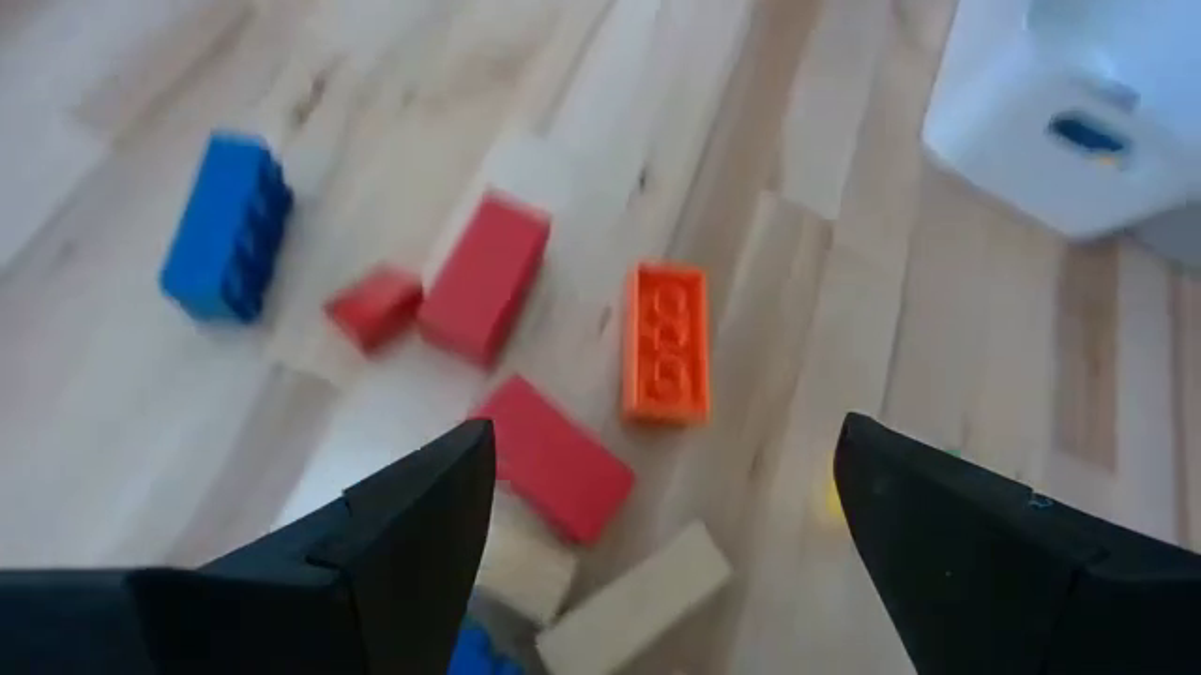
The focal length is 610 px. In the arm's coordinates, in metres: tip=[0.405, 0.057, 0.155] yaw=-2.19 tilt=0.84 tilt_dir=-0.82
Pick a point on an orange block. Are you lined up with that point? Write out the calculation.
Orange block: pixel (665, 338)
Spot straight below the gripper: (562, 549)
Error right in the picture ≈ 0.040 m
Error up in the picture ≈ 0.085 m
Picture right, in the arm's axes = (cos(yaw), sin(yaw)) = (cos(-2.19), sin(-2.19)) = (-0.580, -0.814)
Picture up, in the arm's axes = (-sin(yaw), cos(yaw)) = (0.814, -0.580)
Move = error right × picture right + error up × picture up = 0.040 × (-0.580, -0.814) + 0.085 × (0.814, -0.580) = (0.046, -0.082) m
Target = tip + move = (0.405, 0.057) + (0.046, -0.082) = (0.451, -0.025) m
Distance to move = √(0.046² + (-0.082)²) = 0.094 m
Lined up (within 0.02 m)? 0.094 ≥ 0.02, so no
